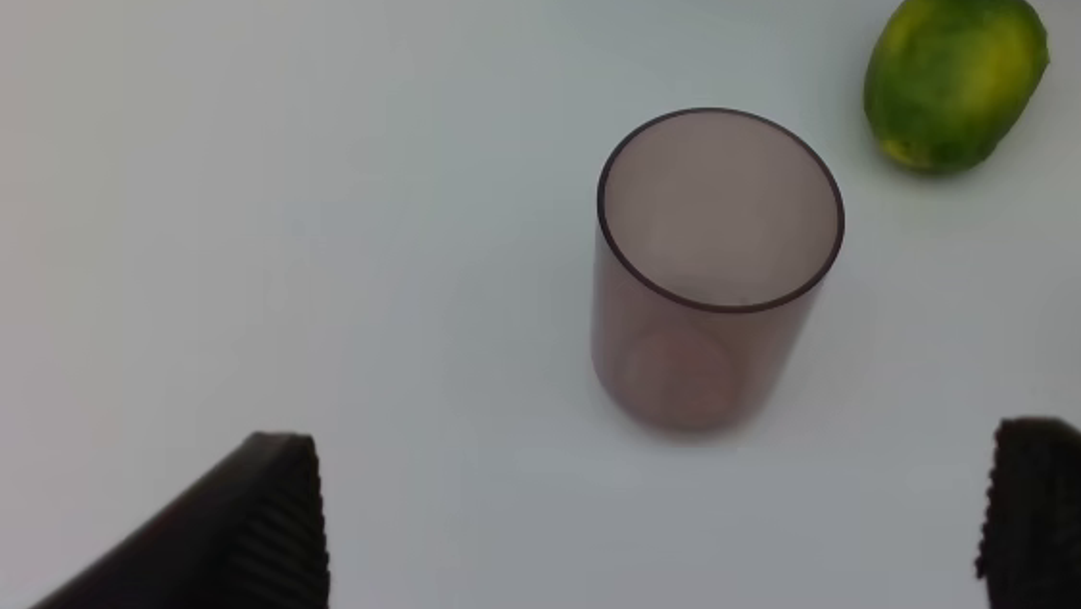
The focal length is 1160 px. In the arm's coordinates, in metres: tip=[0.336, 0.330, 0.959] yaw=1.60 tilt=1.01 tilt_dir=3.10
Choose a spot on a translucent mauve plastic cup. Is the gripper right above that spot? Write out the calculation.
Translucent mauve plastic cup: pixel (715, 267)
Going straight down, the gripper lands: below the picture
Offset right in the picture ≈ 0.052 m
Offset up in the picture ≈ 0.149 m
Picture right, in the arm's axes = (cos(yaw), sin(yaw)) = (cos(1.60), sin(1.60)) = (-0.029, 1.000)
Picture up, in the arm's axes = (-sin(yaw), cos(yaw)) = (-1.000, -0.029)
Move = offset right × picture right + offset up × picture up = 0.052 × (-0.029, 1.000) + 0.149 × (-1.000, -0.029) = (-0.151, 0.048) m
Target = tip + move = (0.336, 0.330) + (-0.151, 0.048) = (0.185, 0.378) m
Length of the move = √((-0.151)² + 0.048²) = 0.158 m
Lined up (within 0.02 m)? 0.158 ≥ 0.02, so no
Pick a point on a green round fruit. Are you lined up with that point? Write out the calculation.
Green round fruit: pixel (955, 73)
Going straight down, the gripper lands: below the picture
Offset right in the picture ≈ 0.143 m
Offset up in the picture ≈ 0.228 m
Picture right, in the arm's axes = (cos(yaw), sin(yaw)) = (cos(1.60), sin(1.60)) = (-0.029, 1.000)
Picture up, in the arm's axes = (-sin(yaw), cos(yaw)) = (-1.000, -0.029)
Move = offset right × picture right + offset up × picture up = 0.143 × (-0.029, 1.000) + 0.228 × (-1.000, -0.029) = (-0.232, 0.136) m
Target = tip + move = (0.336, 0.330) + (-0.232, 0.136) = (0.104, 0.466) m
Length of the move = √((-0.232)² + 0.136²) = 0.269 m
Lined up (within 0.02 m)? 0.269 ≥ 0.02, so no
